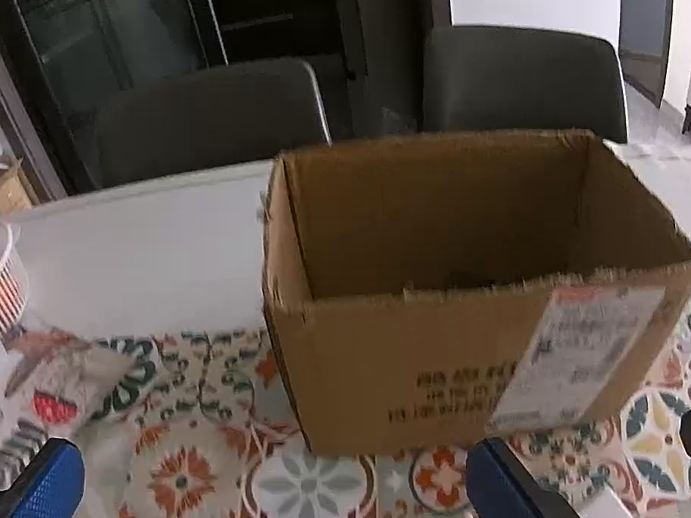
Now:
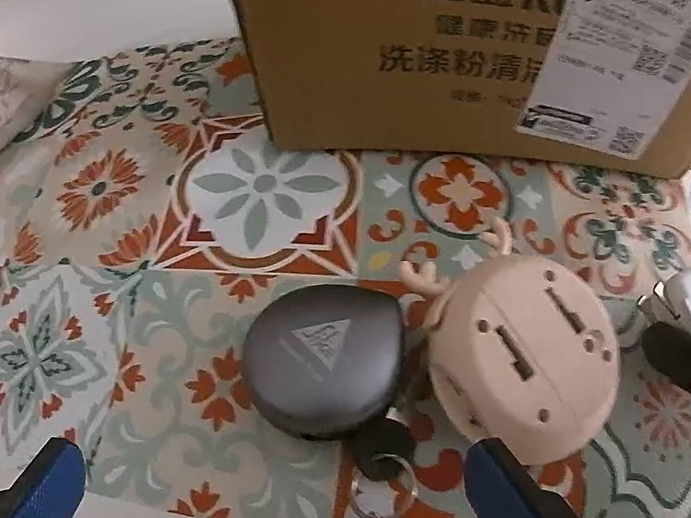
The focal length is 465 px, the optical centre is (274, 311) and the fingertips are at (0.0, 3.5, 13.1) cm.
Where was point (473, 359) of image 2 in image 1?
out of view
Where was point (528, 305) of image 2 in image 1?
out of view
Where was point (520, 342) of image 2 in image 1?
out of view
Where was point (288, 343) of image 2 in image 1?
out of view
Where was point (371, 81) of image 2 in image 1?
[382, 424]
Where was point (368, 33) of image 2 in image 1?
[379, 404]
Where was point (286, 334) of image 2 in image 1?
out of view
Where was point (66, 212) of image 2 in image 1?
[158, 500]
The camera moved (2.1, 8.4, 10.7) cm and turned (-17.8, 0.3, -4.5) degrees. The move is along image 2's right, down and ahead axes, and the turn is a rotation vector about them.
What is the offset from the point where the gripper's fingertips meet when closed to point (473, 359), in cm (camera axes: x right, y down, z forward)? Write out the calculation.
Match in image 1: out of view, so can't triangulate
Depth ≈ 12.9 cm
Right of the camera ≈ 5.9 cm
Down from the camera ≈ 1.4 cm
Offset = (right, down, depth) − fingertips = (5.9, 1.4, 12.9) − (0.0, 3.5, 13.1) = (5.9, -2.1, -0.2) cm
Would closing now pinch that exact spot? no
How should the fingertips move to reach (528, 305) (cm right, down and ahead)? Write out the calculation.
Match in image 1: out of view, so can't triangulate
Depth ≈ 13.3 cm
Right of the camera ≈ 8.1 cm
Down from the camera ≈ -0.2 cm
Offset = (right, down, depth) − fingertips = (8.1, -0.2, 13.3) − (0.0, 3.5, 13.1) = (8.1, -3.7, 0.2) cm
Would closing now pinch that exact spot? no
